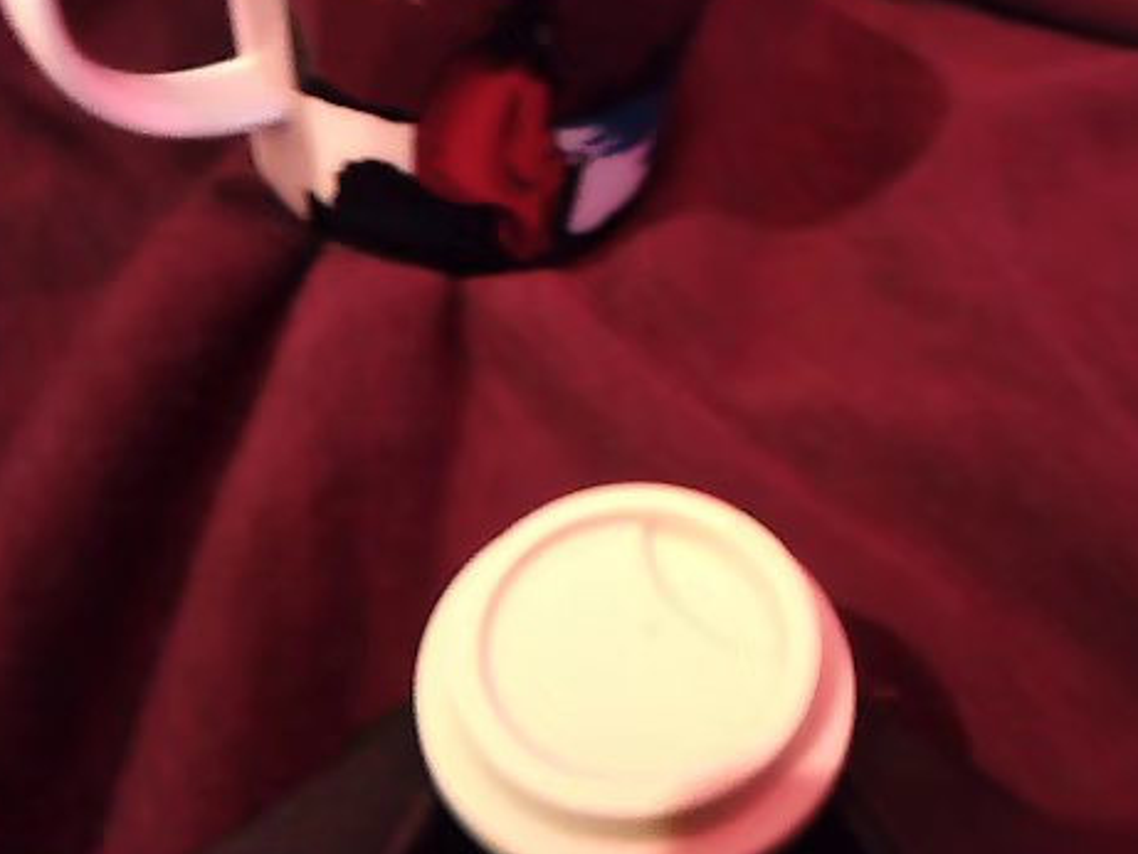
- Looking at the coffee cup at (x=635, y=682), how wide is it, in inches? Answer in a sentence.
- Edge to edge, the coffee cup at (x=635, y=682) spans 1.3 inches.
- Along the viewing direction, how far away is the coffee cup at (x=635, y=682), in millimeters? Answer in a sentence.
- The coffee cup at (x=635, y=682) is at a depth of 85 millimeters.
